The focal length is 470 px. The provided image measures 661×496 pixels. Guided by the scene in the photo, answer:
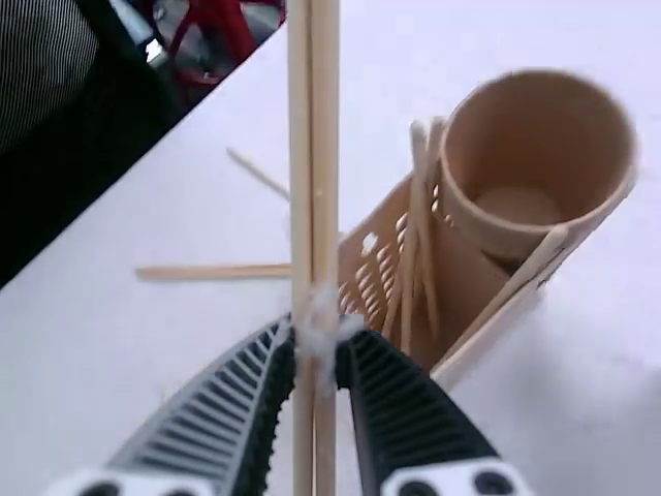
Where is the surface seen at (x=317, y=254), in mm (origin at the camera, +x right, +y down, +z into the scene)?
(-4, 1, 118)

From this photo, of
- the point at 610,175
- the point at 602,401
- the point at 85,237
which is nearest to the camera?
the point at 610,175

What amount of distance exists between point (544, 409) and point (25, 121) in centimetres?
63.6

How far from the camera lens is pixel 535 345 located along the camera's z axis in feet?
1.104

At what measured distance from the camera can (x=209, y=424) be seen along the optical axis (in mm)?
89

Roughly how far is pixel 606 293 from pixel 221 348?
0.296 m

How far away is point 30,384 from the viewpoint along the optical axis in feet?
1.295

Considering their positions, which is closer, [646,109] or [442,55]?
[646,109]

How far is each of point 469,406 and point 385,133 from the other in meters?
0.245

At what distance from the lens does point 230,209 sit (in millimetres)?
428

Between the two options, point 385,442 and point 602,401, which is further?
point 602,401

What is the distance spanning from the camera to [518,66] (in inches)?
17.04

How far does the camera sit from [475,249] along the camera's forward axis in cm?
23.2

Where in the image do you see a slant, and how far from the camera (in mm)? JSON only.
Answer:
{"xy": [257, 174], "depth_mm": 437}

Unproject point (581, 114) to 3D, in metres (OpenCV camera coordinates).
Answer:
(0.109, -0.059, 0.204)

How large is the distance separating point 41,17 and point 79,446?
0.457 metres

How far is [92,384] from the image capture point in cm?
38.4

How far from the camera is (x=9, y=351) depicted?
0.412 meters
